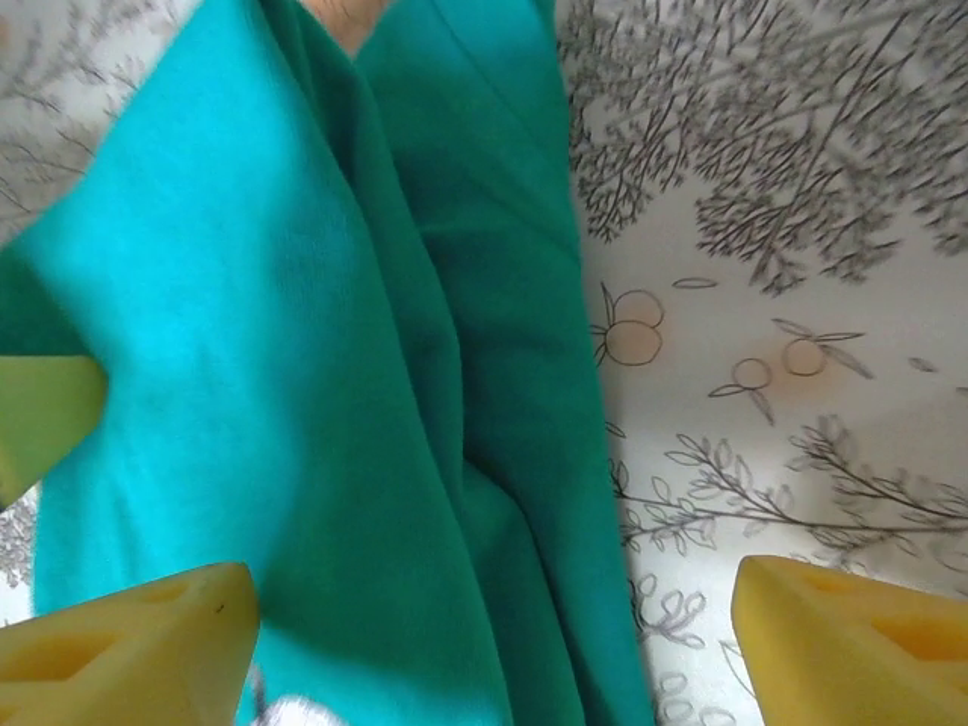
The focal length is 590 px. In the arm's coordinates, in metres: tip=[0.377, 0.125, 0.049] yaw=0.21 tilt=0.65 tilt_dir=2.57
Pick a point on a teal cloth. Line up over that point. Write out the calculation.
Teal cloth: pixel (310, 256)
Going straight down, the gripper lands at: (560, 539)
Error right in the image ≈ -0.029 m
Error up in the image ≈ 0.053 m
Image right, in the arm's axes = (cos(yaw), sin(yaw)) = (cos(0.21), sin(0.21)) = (0.978, 0.208)
Image up, in the arm's axes = (-sin(yaw), cos(yaw)) = (-0.208, 0.978)
Move = error right * image right + error up * image up = -0.029 * (0.978, 0.208) + 0.053 * (-0.208, 0.978) = (-0.039, 0.046) m
Goal = tip + move = (0.377, 0.125) + (-0.039, 0.046) = (0.338, 0.171) m
Distance to move = sqrt((-0.039)^2 + 0.046^2) = 0.060 m
Lined up before the move (within 0.02 m)? 0.060 >= 0.02, so no
